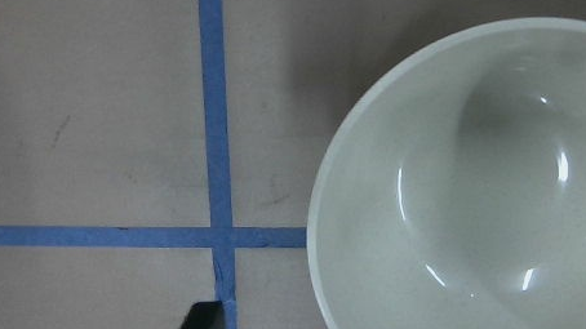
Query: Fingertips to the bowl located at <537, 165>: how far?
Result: Close to 131 mm.
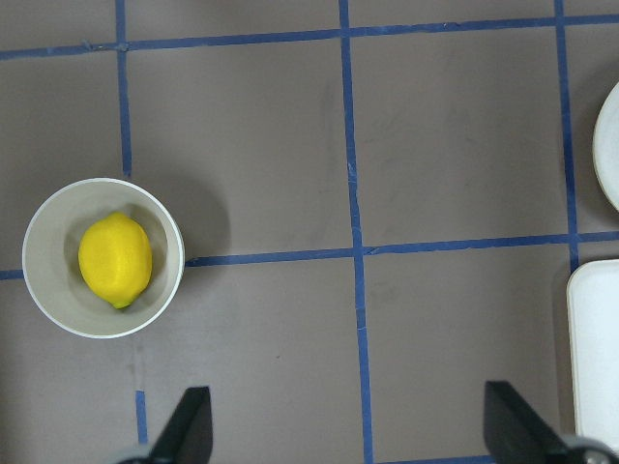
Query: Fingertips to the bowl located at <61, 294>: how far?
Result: Close to 384 mm.
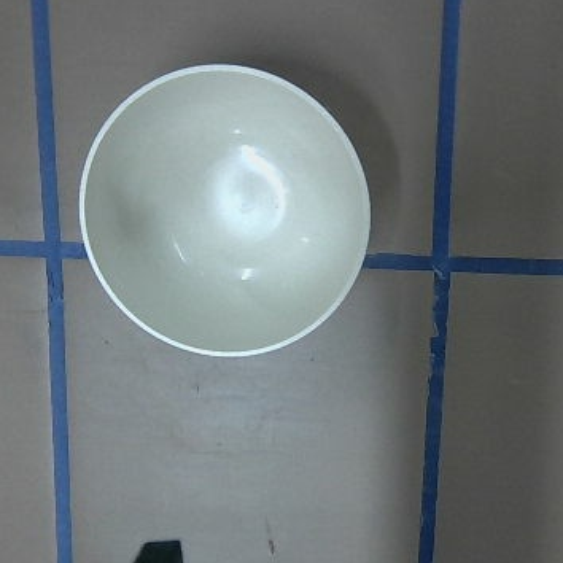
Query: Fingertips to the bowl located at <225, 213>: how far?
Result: Close to 320 mm.
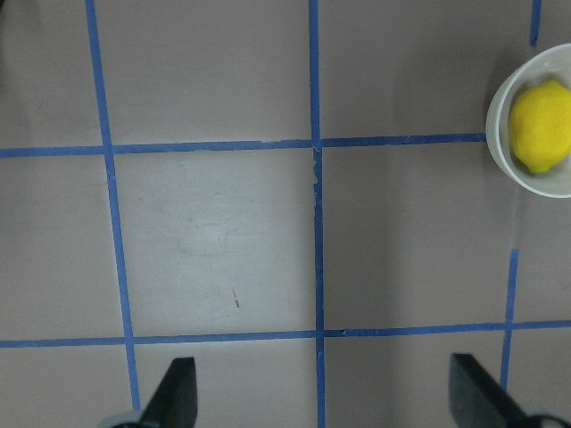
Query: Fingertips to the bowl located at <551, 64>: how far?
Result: Close to 443 mm.
